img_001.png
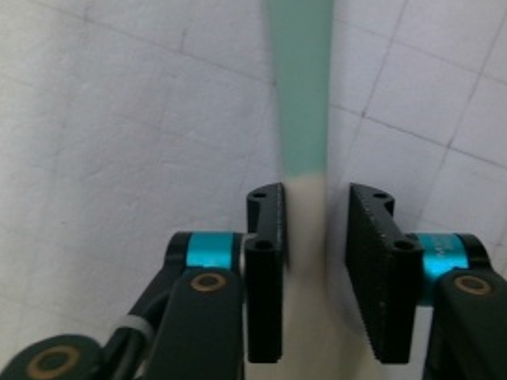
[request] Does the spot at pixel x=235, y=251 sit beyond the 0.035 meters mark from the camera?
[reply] yes
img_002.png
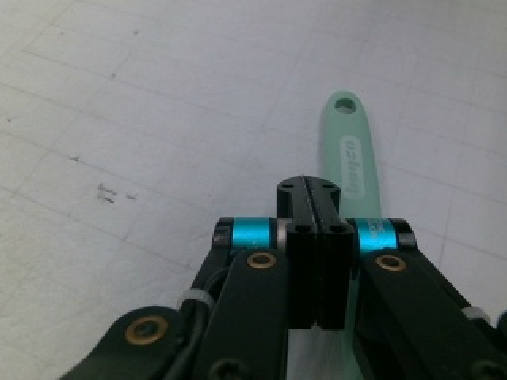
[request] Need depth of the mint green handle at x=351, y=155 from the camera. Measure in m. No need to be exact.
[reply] 0.12 meters
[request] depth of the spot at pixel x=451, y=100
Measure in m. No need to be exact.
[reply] 0.13 meters
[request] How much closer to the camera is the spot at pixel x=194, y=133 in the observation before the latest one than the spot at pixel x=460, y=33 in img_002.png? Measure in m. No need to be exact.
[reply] 0.04 meters
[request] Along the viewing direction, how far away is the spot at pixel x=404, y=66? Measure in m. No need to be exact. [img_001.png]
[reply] 0.10 meters
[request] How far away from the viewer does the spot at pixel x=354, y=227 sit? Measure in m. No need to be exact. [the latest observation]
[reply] 0.08 meters
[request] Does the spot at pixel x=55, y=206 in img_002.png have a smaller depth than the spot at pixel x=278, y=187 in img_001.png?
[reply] no
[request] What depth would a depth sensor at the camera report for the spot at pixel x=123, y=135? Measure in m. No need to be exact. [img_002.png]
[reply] 0.14 meters
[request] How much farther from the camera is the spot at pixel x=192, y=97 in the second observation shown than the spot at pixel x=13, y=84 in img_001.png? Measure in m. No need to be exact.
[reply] 0.04 meters
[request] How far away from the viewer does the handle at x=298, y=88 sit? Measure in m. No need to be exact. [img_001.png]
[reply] 0.10 meters
